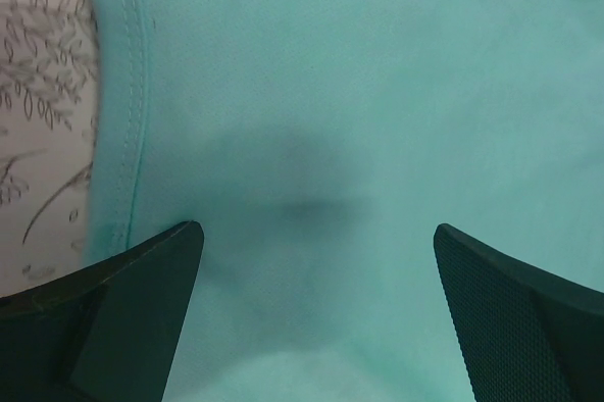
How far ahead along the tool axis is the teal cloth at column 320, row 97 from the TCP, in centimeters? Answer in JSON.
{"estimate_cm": 5}
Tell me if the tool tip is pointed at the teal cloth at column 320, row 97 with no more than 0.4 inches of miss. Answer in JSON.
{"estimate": false}
